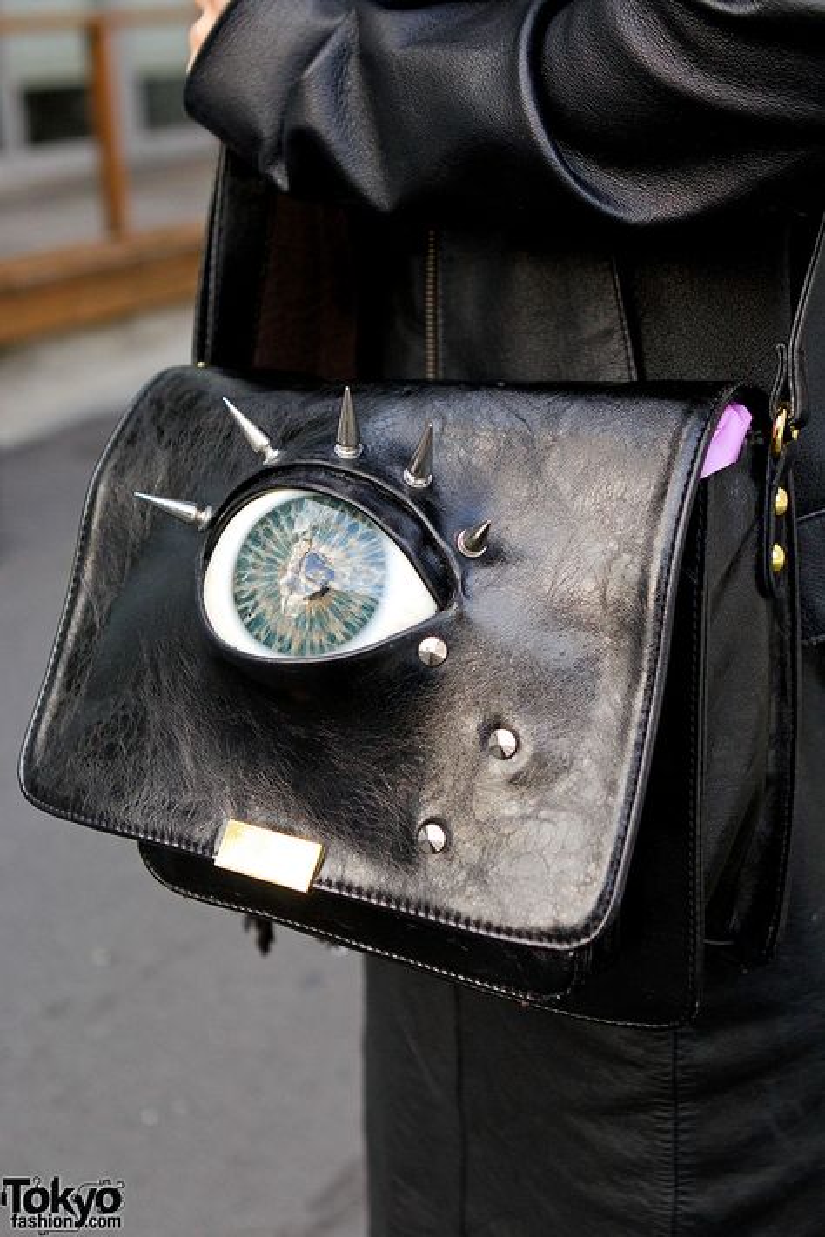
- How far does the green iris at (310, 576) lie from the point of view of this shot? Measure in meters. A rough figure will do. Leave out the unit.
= 0.82
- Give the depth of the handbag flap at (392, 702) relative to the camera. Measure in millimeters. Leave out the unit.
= 819
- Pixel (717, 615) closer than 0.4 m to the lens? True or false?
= false
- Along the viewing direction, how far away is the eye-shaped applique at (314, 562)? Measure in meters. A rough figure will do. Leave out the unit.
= 0.83
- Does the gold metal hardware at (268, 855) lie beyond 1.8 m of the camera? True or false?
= false
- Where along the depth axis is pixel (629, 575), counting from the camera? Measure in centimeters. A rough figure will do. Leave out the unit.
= 80
